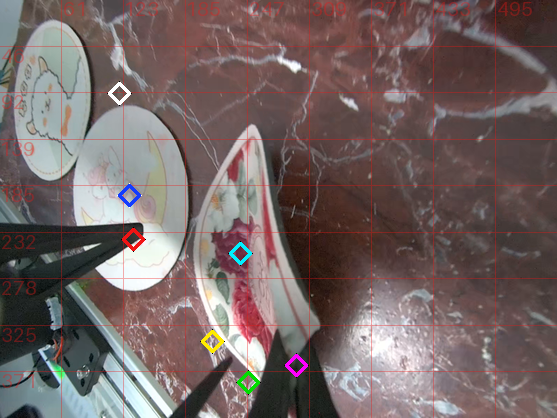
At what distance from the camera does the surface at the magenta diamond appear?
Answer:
7.6 cm
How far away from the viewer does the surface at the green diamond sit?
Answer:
19.6 cm
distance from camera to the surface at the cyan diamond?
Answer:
18.4 cm
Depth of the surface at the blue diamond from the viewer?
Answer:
25.0 cm
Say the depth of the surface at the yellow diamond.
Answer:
21.2 cm
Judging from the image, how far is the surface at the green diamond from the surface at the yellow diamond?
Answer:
4.4 cm
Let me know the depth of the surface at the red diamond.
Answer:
16.5 cm
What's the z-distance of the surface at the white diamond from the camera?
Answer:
25.3 cm
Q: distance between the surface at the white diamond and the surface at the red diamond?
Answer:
17.3 cm
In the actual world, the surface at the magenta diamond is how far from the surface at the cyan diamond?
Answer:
11.5 cm
